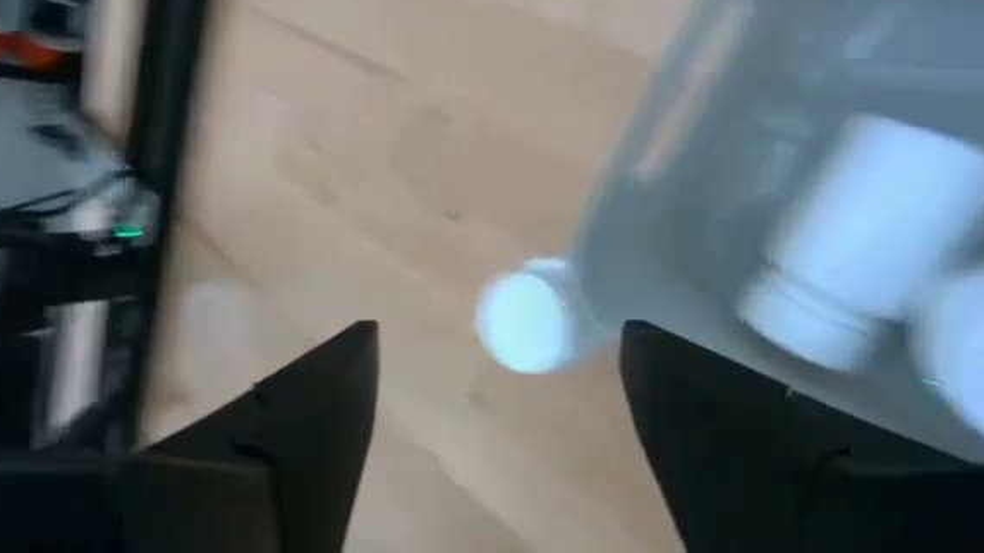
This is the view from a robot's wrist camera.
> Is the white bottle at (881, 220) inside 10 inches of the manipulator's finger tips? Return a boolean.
True
